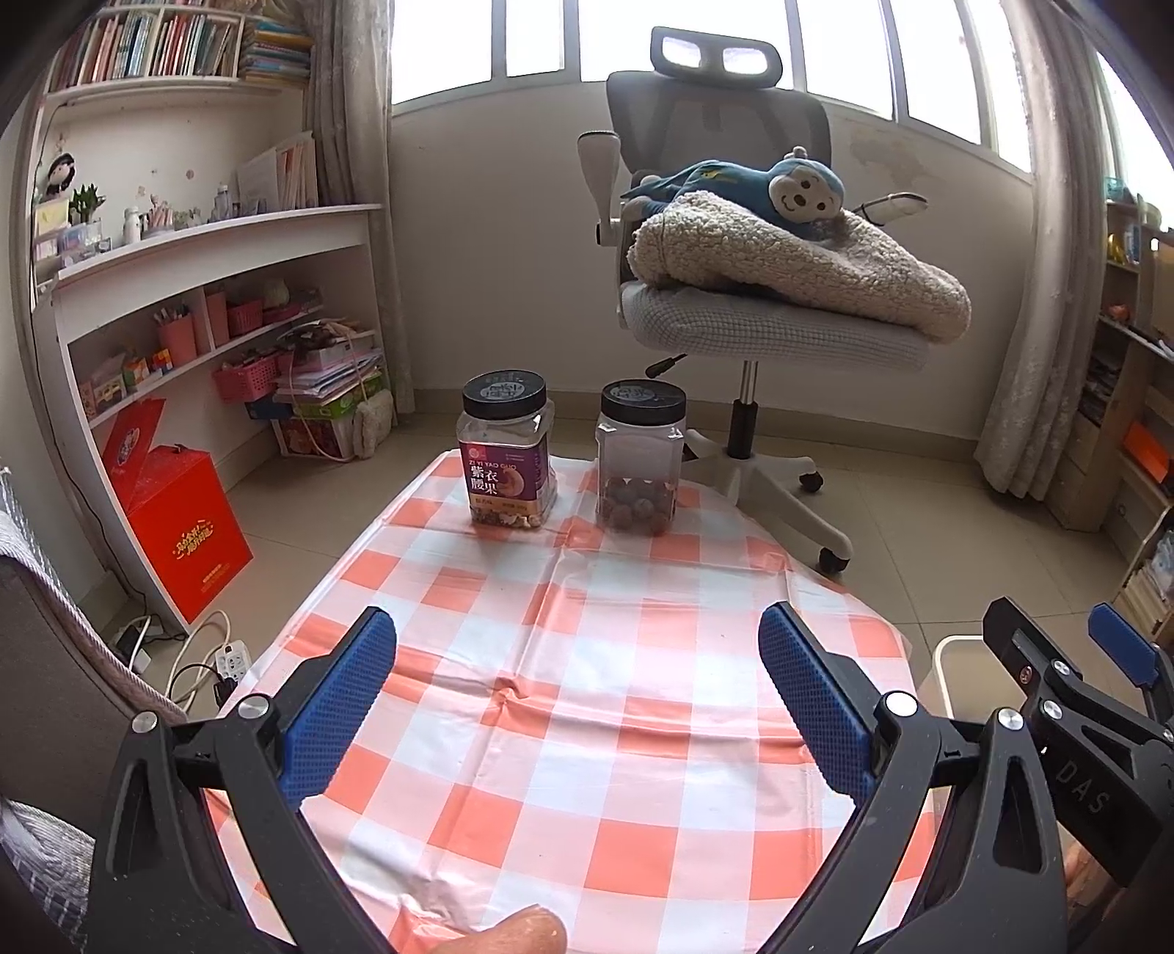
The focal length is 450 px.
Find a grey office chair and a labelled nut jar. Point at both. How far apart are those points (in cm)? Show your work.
Grey office chair: at (742, 294), depth: about 53.6 cm
Labelled nut jar: at (507, 448), depth: about 48.5 cm
Difference in the image plane: about 36.4 cm
Depth difference = 53.6 - 48.5 = 5.1 cm
Distance = sqrt(difference in the image plane^2 + depth difference^2) = sqrt(36.4^2 + 5.1^2) = 36.8 cm
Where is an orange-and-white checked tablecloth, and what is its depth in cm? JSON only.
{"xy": [588, 661], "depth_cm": 38.4}
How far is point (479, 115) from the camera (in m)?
0.987
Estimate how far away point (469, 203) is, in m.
1.139
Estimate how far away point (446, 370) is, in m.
1.444
